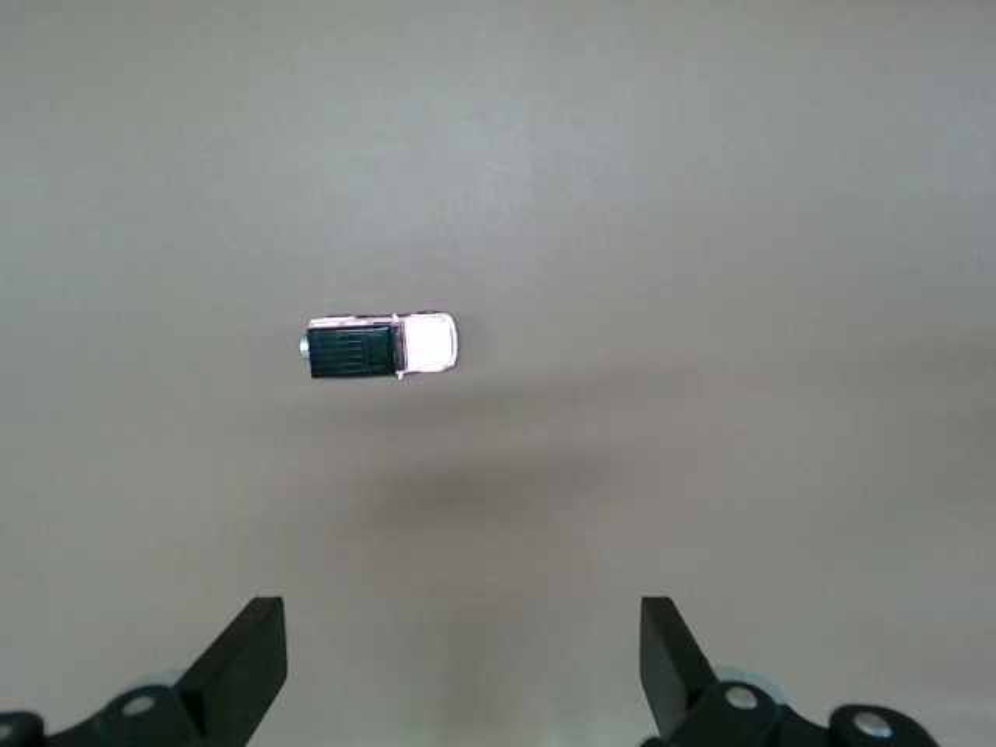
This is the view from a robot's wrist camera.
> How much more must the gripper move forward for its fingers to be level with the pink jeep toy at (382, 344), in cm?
About 35 centimetres.
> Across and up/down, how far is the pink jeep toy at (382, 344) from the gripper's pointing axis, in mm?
It's 91 millimetres to the left and 62 millimetres up in the gripper's frame.
